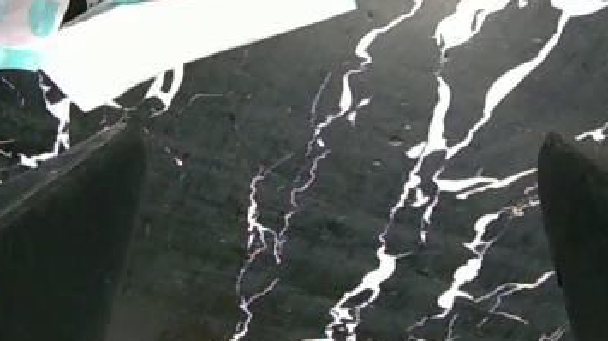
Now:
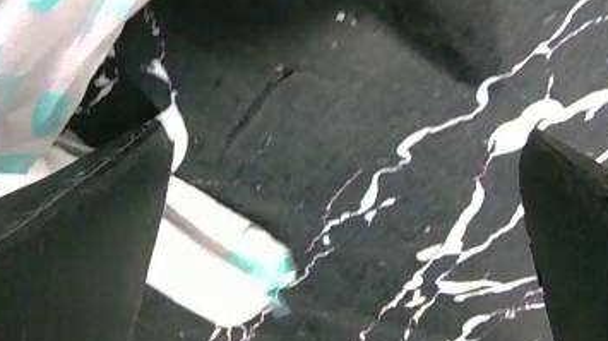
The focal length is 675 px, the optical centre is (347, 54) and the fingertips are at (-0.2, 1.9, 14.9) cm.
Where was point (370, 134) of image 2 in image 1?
[328, 39]
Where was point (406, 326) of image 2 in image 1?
[420, 227]
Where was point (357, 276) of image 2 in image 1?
[358, 177]
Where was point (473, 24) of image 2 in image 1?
out of view
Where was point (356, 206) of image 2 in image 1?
[336, 108]
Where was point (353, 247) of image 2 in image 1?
[346, 148]
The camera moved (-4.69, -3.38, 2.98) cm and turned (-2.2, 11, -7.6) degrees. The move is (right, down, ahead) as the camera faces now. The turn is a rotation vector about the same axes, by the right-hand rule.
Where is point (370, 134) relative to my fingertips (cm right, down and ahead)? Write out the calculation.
Match in image 1: (328, 39)
Lens distortion: small
Without the rotation = (328, 39) rotated by (2.2, -11, 7.6) degrees = (200, 1)
Parallax in x = 200 − 370 = -170 px
Pixels from centre = 200 − 347 = -147 px
Depth = (focal length × move right − pixels from centre × move ahead) ÷ parallax = (675 × (-4.69) − (-147) × 2.98) ÷ (-170) = (-3165.75 − (-438.06)) ÷ (-170) = -2727.69 ÷ (-170) = 16.0 cm
Right of the camera = (x − centre x) × depth ÷ focal length = (370 − 347) × 16.0 ÷ 675 = 0.5 cm
Down from the camera = (y − centre y) × depth ÷ focal length = (134 − 54) × 16.0 ÷ 675 = 1.9 cm
From the fingertips = (right, down, depth) − fingertips = (0.5, 1.9, 16.0) − (-0.2, 1.9, 14.9) = (0.7, 0.0, 1.1) cm
Would closing now pinch that exact spot? maybe
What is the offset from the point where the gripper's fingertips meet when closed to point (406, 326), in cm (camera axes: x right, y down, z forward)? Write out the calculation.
Match in image 1: (420, 227)
Lens distortion: small
Without the rotation = (420, 227) rotated by (2.2, -11, 7.6) degrees = (269, 199)
Parallax in x = 269 − 406 = -137 px
Pixels from centre = 269 − 347 = -78 px
Depth = (focal length × move right − pixels from centre × move ahead) ÷ parallax = (675 × (-4.69) − (-78) × 2.98) ÷ (-137) = (-3165.75 − (-232.44)) ÷ (-137) = -2933.31 ÷ (-137) = 21.4 cm
Right of the camera = (x − centre x) × depth ÷ focal length = (406 − 347) × 21.4 ÷ 675 = 1.9 cm
Down from the camera = (y − centre y) × depth ÷ focal length = (326 − 54) × 21.4 ÷ 675 = 8.6 cm
From the fingertips = (right, down, depth) − fingertips = (1.9, 8.6, 21.4) − (-0.2, 1.9, 14.9) = (2.1, 6.7, 6.5) cm
Would closing now pinch that exact spot? no
